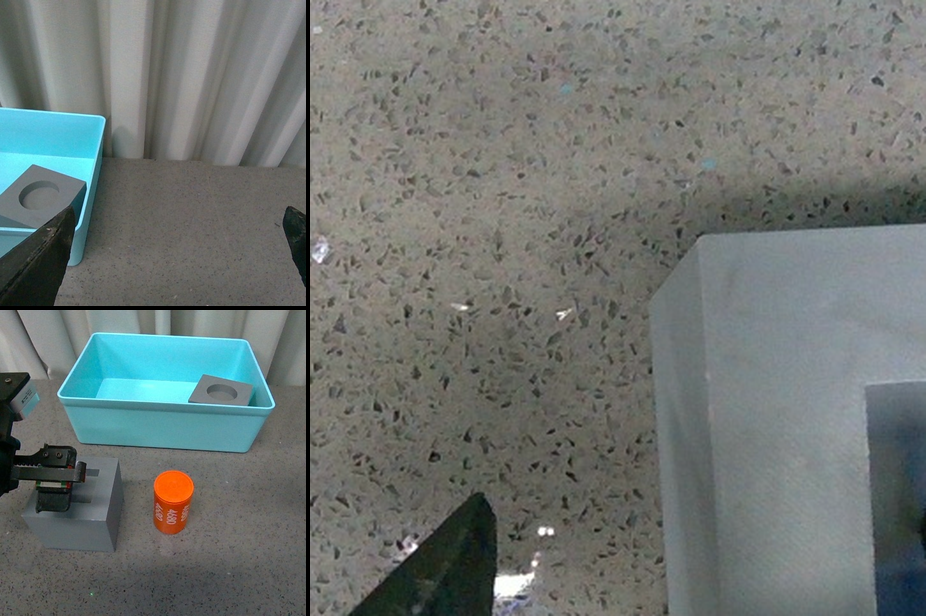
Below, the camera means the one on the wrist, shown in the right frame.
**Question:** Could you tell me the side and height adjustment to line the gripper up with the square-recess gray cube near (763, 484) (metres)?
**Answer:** Right 0.006m / up 0.013m

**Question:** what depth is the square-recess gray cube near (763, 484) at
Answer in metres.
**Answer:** 0.087m

